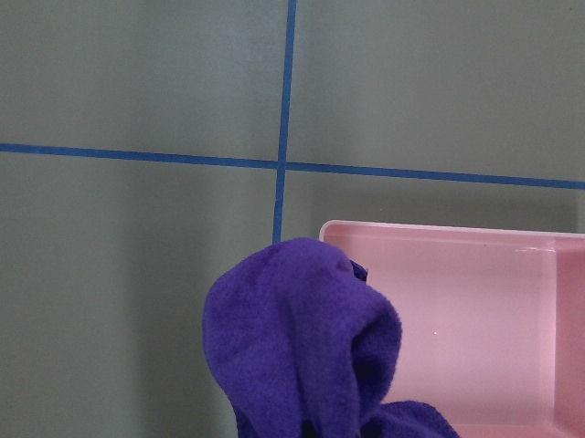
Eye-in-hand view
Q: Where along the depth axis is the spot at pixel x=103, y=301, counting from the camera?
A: About 49.5 centimetres.
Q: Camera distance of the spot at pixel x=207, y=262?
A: About 50.5 centimetres.
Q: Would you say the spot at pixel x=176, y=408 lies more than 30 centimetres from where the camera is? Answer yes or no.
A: Yes.
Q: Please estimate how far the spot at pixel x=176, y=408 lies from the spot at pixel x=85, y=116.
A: About 36.3 centimetres.
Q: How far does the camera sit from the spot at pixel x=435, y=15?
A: About 54.3 centimetres.
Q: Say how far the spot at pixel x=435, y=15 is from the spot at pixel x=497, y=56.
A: About 9.6 centimetres.
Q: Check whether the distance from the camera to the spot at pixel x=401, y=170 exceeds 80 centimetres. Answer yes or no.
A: No.
